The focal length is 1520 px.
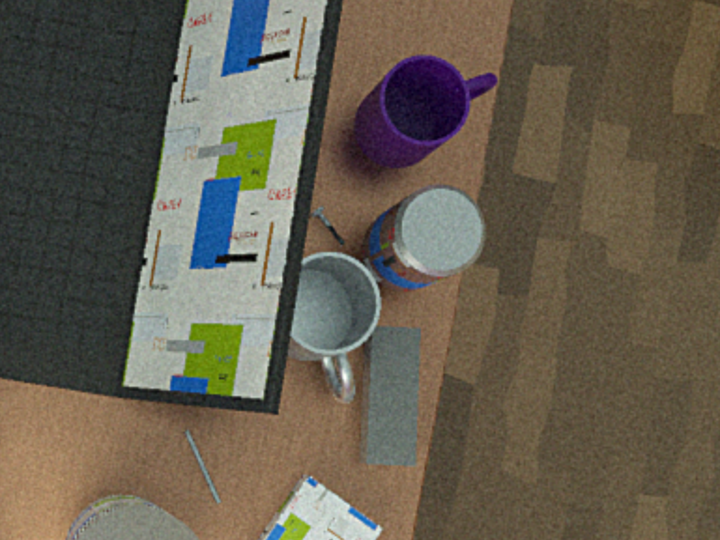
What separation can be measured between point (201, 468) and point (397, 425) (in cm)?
15.3

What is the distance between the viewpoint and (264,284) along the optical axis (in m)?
1.012

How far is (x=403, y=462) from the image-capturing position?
45.57 inches

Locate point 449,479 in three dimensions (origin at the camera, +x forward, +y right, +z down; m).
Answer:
(1.849, 0.108, 0.253)

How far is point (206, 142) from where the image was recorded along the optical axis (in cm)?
110.5

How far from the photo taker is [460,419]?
1860 mm

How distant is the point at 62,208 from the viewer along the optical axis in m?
1.140

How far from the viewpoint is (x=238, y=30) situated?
110.3 cm

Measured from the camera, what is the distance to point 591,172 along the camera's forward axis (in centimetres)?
192.8

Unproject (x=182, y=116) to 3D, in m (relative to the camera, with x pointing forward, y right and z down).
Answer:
(1.140, -0.133, -0.115)

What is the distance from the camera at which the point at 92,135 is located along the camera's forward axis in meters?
1.152
